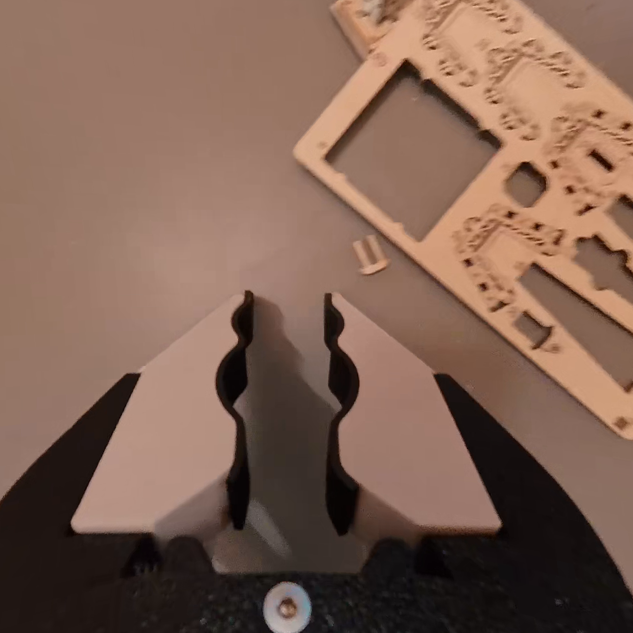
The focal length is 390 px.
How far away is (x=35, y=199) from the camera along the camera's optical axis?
157mm

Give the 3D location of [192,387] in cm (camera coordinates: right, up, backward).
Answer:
(-2.9, -1.7, -8.8)

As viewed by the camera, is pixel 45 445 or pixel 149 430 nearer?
pixel 149 430

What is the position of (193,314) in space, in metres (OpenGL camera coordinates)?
(-0.051, 0.000, -0.157)

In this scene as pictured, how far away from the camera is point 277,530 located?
155 mm

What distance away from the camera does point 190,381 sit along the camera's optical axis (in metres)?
0.090

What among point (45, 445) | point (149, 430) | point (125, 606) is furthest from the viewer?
point (45, 445)

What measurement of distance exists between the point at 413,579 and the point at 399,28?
170mm

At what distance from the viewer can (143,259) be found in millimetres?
157

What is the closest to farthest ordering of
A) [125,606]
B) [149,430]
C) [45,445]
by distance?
[125,606] → [149,430] → [45,445]

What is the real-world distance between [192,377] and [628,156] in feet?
0.556

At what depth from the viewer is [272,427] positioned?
0.156 meters

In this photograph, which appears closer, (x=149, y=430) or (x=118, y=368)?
(x=149, y=430)

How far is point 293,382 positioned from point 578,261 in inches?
4.62

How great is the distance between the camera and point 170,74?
158 mm

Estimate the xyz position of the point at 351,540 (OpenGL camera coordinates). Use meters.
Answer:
(0.013, -0.091, -0.155)

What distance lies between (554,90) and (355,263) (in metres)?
0.092

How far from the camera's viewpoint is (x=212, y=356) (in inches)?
3.90

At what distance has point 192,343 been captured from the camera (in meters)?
0.104

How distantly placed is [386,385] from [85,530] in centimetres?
6.6

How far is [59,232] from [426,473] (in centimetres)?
16.4

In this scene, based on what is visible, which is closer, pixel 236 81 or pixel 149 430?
pixel 149 430

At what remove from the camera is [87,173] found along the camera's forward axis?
0.157 m
